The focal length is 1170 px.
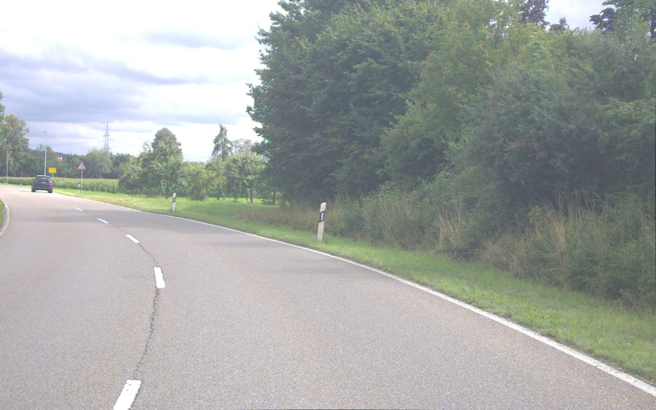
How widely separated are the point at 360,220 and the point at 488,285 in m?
13.8

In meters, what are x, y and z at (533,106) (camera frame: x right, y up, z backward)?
(3.54, 1.60, -19.93)

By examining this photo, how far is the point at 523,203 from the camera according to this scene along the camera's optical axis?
2067 cm

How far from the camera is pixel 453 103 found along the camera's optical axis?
97.4ft

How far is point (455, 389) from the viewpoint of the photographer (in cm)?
887

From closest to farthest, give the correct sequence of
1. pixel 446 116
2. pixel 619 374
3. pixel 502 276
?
pixel 619 374, pixel 502 276, pixel 446 116

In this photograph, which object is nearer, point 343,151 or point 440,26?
point 440,26

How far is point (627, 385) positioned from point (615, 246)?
7.54m

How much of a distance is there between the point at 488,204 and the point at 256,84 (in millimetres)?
28092

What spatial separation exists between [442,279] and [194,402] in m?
9.79

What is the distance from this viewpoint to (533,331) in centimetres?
1217

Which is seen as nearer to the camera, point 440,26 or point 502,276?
point 502,276

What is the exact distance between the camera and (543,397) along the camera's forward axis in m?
8.48

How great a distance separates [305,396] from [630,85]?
499 inches

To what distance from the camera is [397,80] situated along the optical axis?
3547cm

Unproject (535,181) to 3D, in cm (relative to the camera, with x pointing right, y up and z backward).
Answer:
(353, 32, -1975)

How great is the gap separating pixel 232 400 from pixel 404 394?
1287 millimetres

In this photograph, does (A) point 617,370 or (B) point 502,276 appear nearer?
(A) point 617,370

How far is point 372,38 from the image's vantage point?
3831 centimetres

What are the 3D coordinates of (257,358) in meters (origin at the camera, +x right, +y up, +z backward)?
(-0.60, -1.39, -10.36)

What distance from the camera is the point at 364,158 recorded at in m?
37.1

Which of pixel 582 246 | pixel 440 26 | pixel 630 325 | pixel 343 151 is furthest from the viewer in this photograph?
pixel 343 151

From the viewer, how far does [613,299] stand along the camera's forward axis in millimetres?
15840
